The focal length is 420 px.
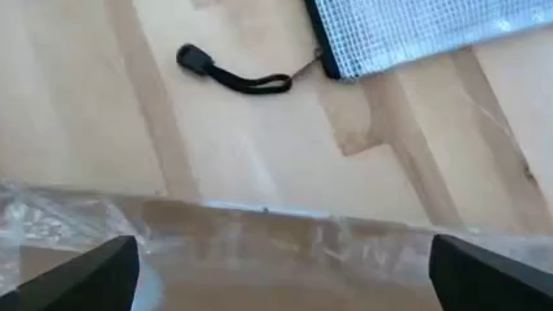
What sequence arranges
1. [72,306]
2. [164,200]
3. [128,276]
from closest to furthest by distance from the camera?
[72,306], [128,276], [164,200]

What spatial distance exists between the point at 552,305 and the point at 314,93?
165mm

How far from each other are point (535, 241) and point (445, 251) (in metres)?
0.145

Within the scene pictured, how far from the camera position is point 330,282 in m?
0.201

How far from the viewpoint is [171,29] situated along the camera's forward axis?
22.8 centimetres

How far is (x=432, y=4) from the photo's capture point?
0.748 feet

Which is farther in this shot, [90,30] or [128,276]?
[90,30]

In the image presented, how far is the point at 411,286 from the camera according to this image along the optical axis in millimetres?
204

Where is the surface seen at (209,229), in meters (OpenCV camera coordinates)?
(-0.033, 0.036, 0.202)

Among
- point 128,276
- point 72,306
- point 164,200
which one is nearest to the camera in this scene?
point 72,306

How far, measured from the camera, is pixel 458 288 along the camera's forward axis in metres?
0.096

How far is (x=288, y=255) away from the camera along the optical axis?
0.661 ft

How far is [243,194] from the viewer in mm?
210

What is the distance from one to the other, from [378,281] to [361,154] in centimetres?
6.3

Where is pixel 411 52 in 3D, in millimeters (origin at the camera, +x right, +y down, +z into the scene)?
(68, -51, 223)

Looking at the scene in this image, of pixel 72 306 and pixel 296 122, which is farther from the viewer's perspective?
pixel 296 122

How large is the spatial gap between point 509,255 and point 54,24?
0.866 feet

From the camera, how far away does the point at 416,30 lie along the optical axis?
225 millimetres

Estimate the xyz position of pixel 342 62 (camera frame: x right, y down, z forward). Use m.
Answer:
(0.033, -0.047, 0.221)

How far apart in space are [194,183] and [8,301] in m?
0.145

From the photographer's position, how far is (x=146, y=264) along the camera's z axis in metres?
0.195

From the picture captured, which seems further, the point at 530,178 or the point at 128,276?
the point at 530,178

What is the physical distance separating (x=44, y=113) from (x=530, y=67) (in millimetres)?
256
